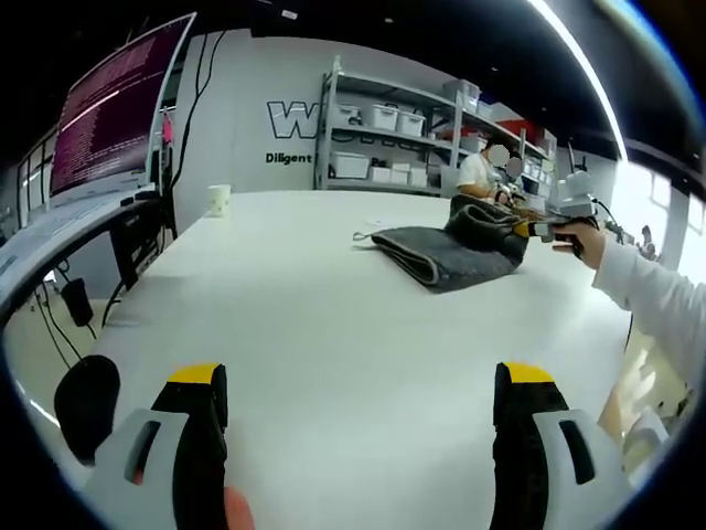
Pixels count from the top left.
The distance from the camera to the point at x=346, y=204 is 2.6 feet.
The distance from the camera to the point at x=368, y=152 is 8.9 feet.
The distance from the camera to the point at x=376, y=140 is 8.7 feet.
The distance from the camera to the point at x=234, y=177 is 7.4 feet.
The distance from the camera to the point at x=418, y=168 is 8.7 feet.
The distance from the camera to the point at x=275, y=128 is 7.2 feet.
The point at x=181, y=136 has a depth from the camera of 5.4 feet.
